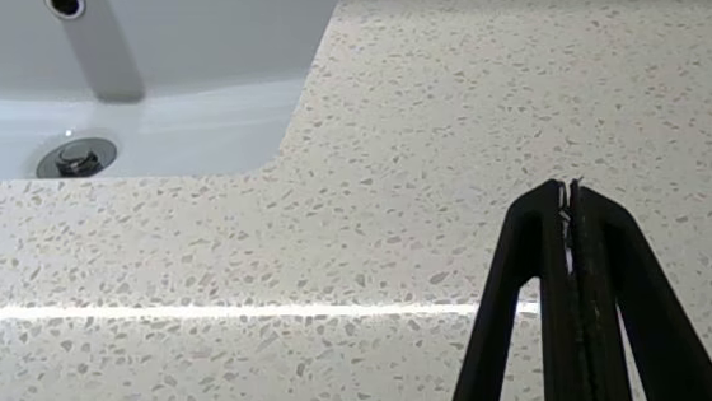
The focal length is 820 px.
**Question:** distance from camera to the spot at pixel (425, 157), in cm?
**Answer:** That's 33.9cm.

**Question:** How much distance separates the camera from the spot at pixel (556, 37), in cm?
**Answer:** Depth: 39.7cm.

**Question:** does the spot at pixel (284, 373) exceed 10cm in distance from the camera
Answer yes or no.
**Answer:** Yes.

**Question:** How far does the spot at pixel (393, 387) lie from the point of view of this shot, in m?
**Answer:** Its depth is about 0.251m.

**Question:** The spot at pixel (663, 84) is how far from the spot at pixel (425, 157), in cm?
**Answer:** Roughly 11.2cm.

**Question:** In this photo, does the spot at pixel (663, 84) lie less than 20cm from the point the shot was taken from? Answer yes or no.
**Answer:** No.

